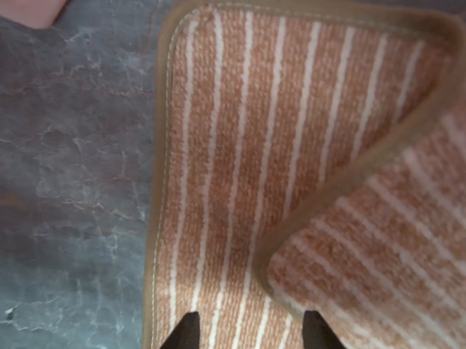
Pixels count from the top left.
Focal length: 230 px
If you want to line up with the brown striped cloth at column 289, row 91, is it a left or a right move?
right
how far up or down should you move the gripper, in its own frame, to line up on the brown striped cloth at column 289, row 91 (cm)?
8.3 up
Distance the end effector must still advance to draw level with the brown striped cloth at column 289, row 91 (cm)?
4.8
